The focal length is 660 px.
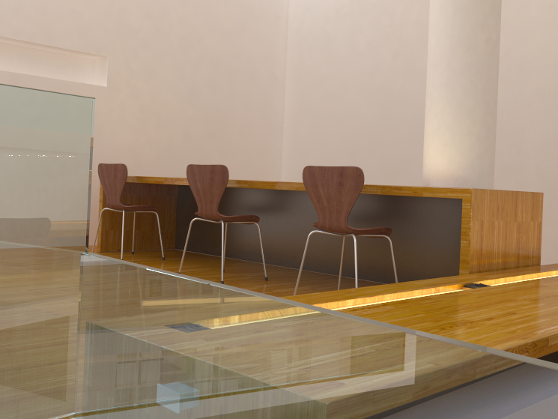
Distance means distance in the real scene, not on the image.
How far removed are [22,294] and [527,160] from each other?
474cm

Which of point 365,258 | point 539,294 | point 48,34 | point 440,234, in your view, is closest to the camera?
point 539,294

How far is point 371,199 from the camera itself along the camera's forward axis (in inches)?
168

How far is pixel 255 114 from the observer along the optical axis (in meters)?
7.01

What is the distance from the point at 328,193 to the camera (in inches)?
130

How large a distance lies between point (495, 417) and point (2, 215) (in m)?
1.10

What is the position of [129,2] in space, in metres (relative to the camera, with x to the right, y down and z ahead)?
(-1.34, -1.85, 5.83)

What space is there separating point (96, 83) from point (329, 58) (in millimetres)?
2426

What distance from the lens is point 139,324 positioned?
1.38 metres

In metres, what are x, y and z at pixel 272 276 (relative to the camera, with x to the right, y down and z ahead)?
(-0.04, 0.43, 4.27)

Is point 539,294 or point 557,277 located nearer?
point 539,294

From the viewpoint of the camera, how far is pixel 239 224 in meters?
5.15

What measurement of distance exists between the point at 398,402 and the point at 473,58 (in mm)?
3390

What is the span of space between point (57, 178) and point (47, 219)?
0.32 feet

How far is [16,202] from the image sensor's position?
57.6 inches

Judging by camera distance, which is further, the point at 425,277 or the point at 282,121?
the point at 282,121

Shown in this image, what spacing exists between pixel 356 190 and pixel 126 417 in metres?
1.97

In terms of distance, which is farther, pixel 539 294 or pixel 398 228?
pixel 398 228

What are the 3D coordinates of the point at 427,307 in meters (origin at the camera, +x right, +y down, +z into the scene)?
(0.45, 0.30, 2.04)

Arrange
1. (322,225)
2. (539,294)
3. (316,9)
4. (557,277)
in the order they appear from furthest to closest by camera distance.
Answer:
(316,9)
(322,225)
(557,277)
(539,294)

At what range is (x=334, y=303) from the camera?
207cm

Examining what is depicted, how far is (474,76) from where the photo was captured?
12.8 ft

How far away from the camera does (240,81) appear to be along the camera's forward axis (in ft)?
22.4
